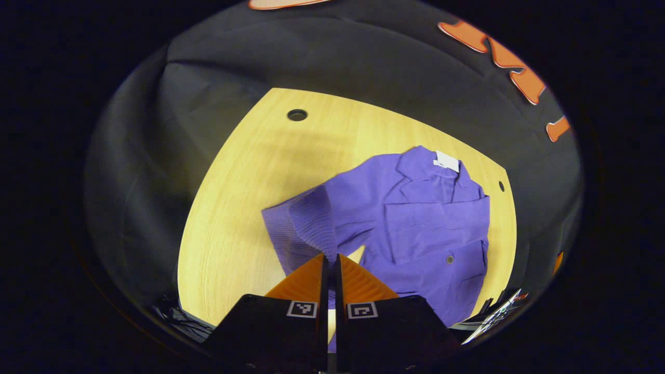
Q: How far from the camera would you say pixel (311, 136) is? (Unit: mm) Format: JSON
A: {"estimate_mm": 392}
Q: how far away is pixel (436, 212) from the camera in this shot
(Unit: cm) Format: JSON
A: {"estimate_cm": 33.6}
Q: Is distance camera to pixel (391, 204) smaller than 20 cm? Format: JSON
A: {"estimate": false}
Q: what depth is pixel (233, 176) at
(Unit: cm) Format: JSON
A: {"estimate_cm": 32.2}
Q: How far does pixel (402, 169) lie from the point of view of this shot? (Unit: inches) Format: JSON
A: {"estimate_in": 14.5}
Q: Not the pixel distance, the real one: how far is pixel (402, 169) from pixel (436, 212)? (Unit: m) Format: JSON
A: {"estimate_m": 0.145}
